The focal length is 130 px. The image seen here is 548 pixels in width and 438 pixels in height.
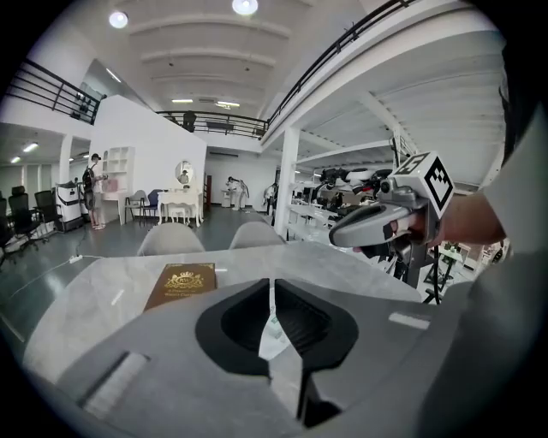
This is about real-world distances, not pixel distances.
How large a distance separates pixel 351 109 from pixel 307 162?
1.30 metres

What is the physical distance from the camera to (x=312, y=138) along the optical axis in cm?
322.1

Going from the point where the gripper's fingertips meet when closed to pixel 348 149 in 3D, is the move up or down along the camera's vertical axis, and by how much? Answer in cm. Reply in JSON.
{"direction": "up", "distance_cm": 80.0}

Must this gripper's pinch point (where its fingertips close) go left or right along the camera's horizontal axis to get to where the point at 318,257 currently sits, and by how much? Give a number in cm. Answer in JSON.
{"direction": "right", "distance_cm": 21.5}

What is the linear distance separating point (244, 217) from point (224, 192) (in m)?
1.92

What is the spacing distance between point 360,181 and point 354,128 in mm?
2294

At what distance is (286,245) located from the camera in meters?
0.71

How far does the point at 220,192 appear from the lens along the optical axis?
5.42 m

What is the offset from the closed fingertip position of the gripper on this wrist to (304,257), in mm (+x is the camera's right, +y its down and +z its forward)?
(143, 152, 487)

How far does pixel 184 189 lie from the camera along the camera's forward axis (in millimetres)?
2887

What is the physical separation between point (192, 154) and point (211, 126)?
247.1cm

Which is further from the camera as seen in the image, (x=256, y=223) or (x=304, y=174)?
(x=304, y=174)

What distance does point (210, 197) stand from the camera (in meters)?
4.86

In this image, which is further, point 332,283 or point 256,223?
point 256,223

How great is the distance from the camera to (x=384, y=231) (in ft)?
0.41

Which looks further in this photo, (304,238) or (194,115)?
(194,115)

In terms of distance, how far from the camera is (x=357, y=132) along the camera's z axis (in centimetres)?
246.0

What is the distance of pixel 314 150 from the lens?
14.101ft

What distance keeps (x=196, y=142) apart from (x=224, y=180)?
2531 mm

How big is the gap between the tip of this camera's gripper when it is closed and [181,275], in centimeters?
33.8

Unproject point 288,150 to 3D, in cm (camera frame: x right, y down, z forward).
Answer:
(34.7, -142.8, 262.6)

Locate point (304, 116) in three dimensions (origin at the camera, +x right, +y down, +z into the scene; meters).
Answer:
(0.576, -1.820, 2.001)

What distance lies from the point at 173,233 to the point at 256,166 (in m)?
5.52

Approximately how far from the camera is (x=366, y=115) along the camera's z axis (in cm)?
171.4

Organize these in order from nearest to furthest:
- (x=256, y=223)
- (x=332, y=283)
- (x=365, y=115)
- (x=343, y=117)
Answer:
(x=332, y=283) < (x=256, y=223) < (x=365, y=115) < (x=343, y=117)

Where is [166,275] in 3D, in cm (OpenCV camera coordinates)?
(-29.4, 16.5, 27.8)

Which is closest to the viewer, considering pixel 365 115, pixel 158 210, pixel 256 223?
pixel 256 223
